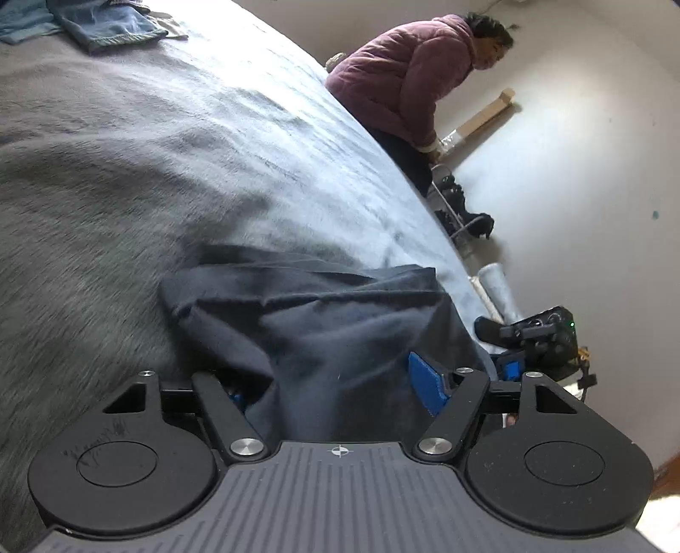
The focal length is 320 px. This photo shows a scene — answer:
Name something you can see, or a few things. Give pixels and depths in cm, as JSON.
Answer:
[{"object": "grey bed cover", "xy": [178, 141], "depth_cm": 17.6}, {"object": "dark navy garment", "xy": [322, 323], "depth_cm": 14.7}, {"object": "mauve jacket", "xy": [407, 81], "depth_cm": 85.8}]

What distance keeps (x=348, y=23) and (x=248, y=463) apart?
89.90 inches

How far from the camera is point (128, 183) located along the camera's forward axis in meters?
0.126

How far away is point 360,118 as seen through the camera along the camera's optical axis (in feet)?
2.971

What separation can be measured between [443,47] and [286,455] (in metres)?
1.097

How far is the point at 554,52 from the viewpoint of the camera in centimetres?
144.1

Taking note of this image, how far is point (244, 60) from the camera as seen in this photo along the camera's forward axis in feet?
1.350

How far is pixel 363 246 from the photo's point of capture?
0.976ft

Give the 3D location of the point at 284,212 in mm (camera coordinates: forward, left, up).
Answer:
(226, 43, 47)

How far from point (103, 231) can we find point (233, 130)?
180mm

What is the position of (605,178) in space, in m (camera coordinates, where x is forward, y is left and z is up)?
(1.287, -1.515, 0.572)

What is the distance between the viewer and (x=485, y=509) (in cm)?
4.3

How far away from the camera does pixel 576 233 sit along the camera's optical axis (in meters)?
1.411

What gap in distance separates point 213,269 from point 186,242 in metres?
0.022

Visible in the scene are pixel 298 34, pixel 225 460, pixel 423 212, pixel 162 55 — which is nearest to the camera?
pixel 225 460

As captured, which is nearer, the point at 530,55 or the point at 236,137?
the point at 236,137

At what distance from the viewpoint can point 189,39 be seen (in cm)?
29.8
